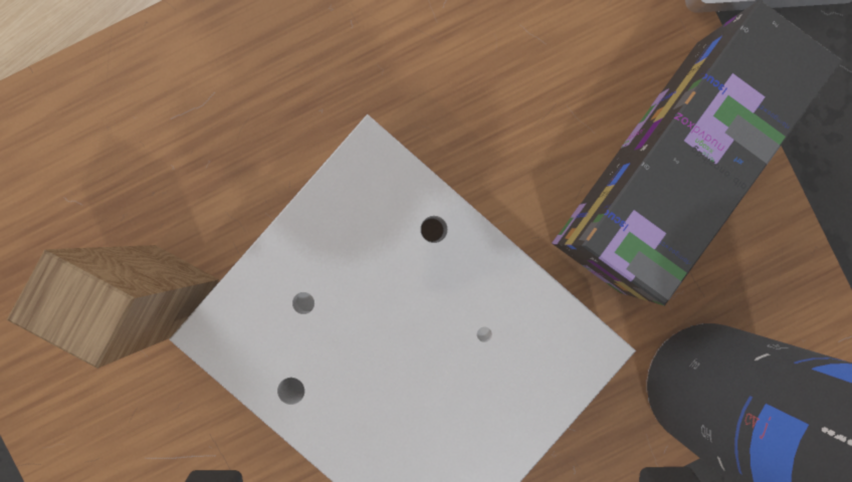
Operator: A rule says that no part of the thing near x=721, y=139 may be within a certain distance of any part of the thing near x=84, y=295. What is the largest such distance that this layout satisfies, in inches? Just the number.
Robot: 5.6
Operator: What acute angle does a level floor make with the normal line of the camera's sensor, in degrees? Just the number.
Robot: 89
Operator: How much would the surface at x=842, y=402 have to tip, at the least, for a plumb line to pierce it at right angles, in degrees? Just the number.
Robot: 90
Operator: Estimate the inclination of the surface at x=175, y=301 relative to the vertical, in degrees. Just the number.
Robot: 0
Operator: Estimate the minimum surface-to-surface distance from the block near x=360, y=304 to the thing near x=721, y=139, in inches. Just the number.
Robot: 0.6
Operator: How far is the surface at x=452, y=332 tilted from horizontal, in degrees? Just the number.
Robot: 0
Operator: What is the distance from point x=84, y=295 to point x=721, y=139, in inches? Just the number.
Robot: 8.4
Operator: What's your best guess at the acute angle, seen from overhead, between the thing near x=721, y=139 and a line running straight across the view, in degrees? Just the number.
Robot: 54
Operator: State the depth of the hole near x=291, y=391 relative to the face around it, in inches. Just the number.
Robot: 0.7
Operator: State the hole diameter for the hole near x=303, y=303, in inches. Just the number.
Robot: 0.3
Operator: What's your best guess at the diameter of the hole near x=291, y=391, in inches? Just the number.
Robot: 0.4
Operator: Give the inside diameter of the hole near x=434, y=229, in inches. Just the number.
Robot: 0.4
